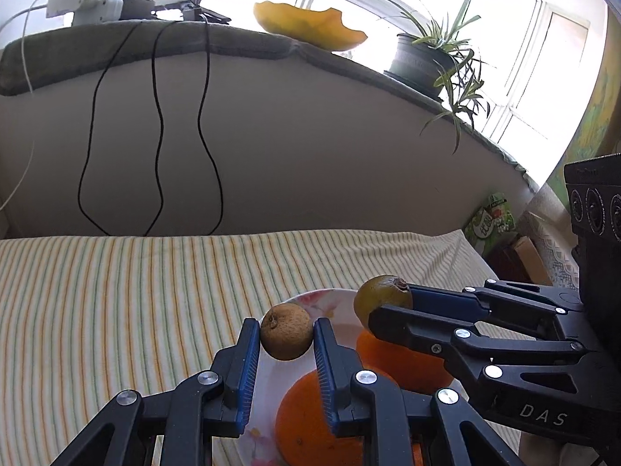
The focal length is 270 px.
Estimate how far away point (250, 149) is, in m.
0.375
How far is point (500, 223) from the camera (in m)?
0.631
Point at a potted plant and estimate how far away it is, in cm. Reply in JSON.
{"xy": [435, 61], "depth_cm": 32.4}
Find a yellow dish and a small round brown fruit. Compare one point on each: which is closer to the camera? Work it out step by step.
Yellow dish: pixel (322, 29), depth ~ 27.0 cm
Small round brown fruit: pixel (286, 328), depth ~ 11.2 cm
Comparison: 11.2 < 27.0
Answer: small round brown fruit
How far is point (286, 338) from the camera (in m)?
0.110
